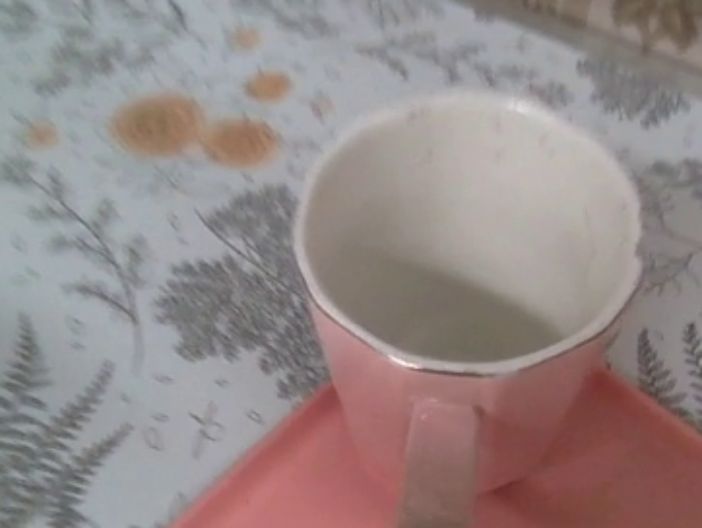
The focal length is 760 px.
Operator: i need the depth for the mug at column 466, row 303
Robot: Roughly 224 mm
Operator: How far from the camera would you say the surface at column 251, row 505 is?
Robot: Roughly 252 mm
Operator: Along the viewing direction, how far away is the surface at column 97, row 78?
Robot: Roughly 387 mm
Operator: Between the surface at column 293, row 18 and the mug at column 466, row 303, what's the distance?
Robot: Roughly 239 mm
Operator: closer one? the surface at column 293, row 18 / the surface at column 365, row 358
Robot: The surface at column 365, row 358
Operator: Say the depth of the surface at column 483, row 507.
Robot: Roughly 245 mm
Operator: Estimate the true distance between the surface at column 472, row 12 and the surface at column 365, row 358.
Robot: Roughly 291 mm
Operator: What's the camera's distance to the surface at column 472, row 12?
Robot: Roughly 406 mm
